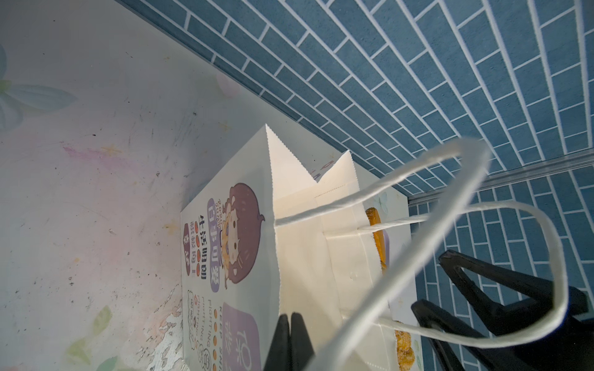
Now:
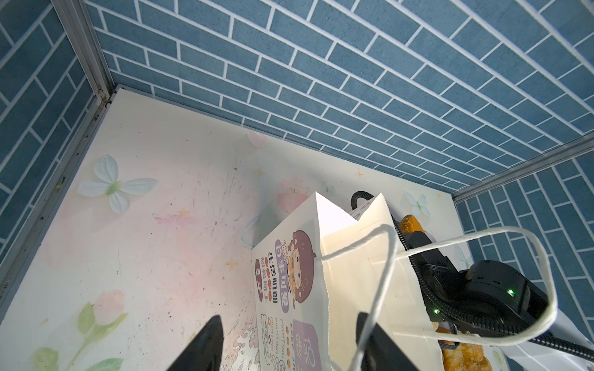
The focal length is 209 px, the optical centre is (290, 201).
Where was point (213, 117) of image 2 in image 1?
[174, 41]
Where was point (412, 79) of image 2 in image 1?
[409, 64]
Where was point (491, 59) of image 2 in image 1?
[484, 66]
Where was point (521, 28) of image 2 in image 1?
[520, 40]
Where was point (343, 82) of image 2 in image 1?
[339, 44]
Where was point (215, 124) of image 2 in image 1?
[175, 49]
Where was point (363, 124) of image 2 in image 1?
[348, 102]
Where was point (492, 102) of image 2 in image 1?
[469, 113]
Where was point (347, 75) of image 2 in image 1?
[346, 36]
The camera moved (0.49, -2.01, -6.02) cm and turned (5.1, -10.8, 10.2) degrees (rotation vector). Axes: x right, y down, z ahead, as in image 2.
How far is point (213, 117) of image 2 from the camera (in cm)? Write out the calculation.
Same point in image 1: (174, 41)
Lens distortion: small, but non-square pixels can throw off triangulation
Estimated depth ≈ 54.1 cm
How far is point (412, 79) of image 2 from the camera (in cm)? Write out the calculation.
Same point in image 1: (409, 64)
Lens distortion: small, but non-square pixels can throw off triangulation
Estimated depth ≈ 47.4 cm
